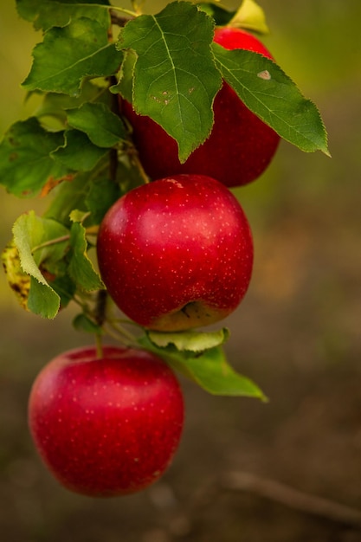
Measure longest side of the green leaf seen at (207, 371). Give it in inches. 2.8
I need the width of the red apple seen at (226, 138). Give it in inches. 3.0
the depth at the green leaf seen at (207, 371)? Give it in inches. 25.7
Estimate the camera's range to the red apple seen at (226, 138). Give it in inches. 22.4
